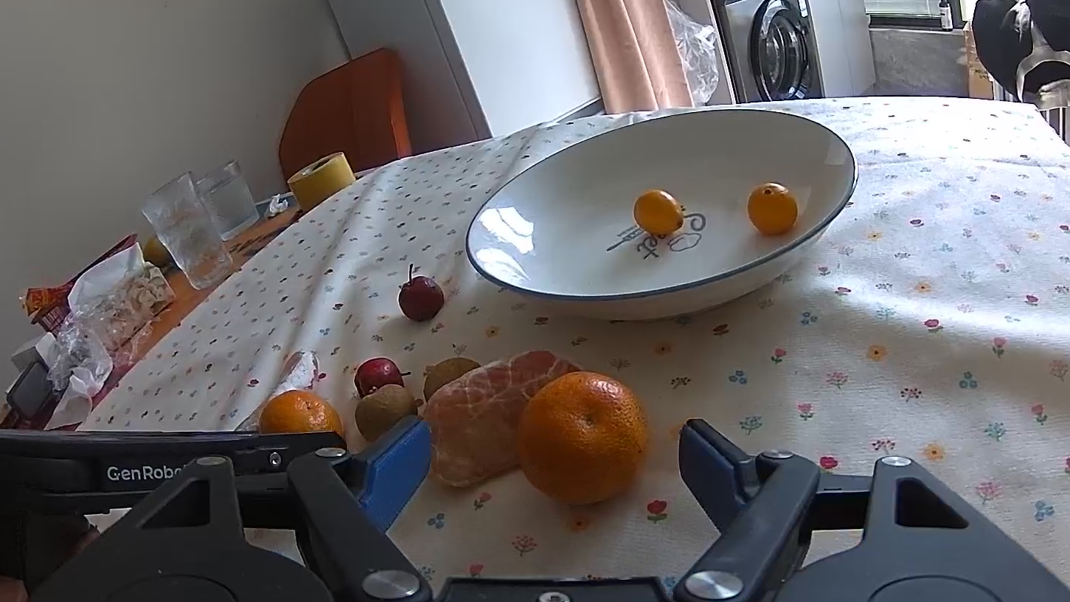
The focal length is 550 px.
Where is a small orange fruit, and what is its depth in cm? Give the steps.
Location: (584, 427)
Edge pixels: (564, 503), (599, 374)
Size in the image = √((599 − 564)² + (503 − 374)²) = 134 px
Real size ≈ 4.2 cm
Depth = focal length × real size / size in the image = 550 × 4.2 / 134 = 17.2 cm
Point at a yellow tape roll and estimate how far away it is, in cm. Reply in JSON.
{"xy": [330, 174], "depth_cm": 60.7}
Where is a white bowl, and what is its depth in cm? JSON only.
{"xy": [560, 237], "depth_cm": 32.0}
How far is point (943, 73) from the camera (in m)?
1.939
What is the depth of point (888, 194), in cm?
26.1
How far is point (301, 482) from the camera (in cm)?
7.9
